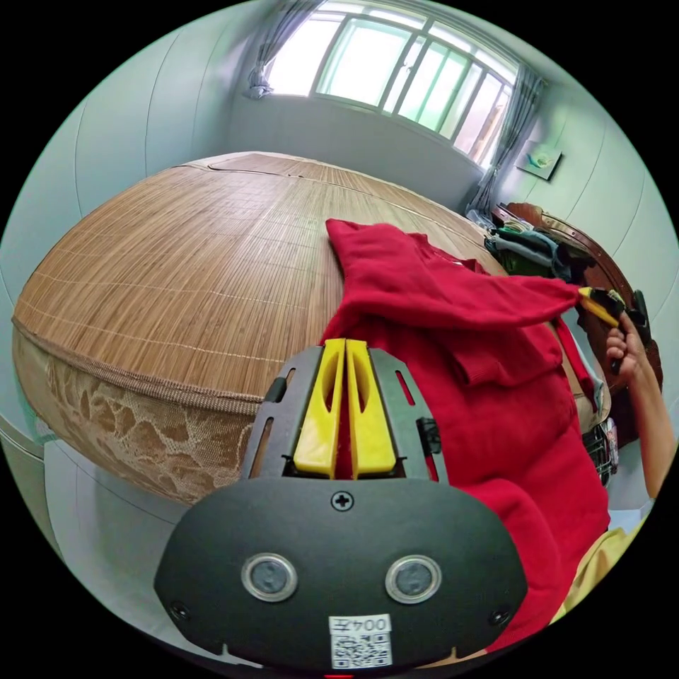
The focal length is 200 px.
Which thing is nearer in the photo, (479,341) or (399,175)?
(479,341)

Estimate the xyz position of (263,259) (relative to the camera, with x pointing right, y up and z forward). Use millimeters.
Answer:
(-109, 121, 252)

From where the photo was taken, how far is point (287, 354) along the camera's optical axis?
6.99 inches

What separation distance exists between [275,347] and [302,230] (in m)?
0.26

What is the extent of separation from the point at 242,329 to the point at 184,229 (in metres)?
0.28

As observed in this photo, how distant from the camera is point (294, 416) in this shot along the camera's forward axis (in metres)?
0.08

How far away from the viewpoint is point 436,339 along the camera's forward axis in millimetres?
227

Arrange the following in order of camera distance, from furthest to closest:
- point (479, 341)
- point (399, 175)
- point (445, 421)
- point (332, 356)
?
point (399, 175) > point (479, 341) > point (445, 421) > point (332, 356)

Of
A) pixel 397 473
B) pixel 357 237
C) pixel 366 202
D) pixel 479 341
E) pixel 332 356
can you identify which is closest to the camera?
pixel 397 473

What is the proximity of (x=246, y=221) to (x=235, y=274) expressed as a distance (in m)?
0.18

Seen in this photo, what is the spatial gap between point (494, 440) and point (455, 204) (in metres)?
2.90

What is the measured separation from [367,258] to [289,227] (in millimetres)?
182

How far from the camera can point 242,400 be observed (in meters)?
0.14

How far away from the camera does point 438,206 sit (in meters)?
1.27

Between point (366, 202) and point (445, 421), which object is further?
point (366, 202)

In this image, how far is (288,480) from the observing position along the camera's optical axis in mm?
50

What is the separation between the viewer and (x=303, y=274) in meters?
0.26

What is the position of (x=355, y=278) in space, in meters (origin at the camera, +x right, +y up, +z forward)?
(0.017, 0.082, 0.235)

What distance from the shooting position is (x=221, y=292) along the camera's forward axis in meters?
0.20

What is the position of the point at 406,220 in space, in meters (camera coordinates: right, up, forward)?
(0.226, 0.438, 0.598)

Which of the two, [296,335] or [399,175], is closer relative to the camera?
[296,335]

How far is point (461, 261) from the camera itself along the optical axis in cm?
49.6

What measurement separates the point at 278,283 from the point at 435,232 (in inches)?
27.28
